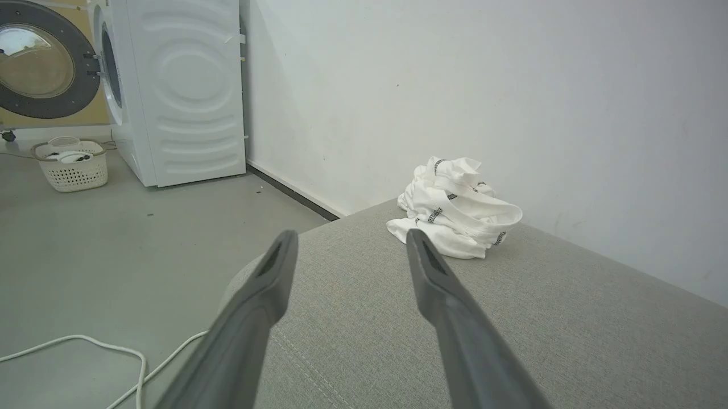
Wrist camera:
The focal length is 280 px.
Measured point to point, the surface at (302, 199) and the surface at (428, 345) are 1144 millimetres apart.
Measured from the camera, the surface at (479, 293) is 317 millimetres away.
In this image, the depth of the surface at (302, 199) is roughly 1347 millimetres.
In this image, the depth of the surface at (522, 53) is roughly 589 millimetres.
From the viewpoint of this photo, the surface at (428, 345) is 264 millimetres away.
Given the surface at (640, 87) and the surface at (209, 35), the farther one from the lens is the surface at (209, 35).
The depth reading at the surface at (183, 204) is 1243 millimetres.
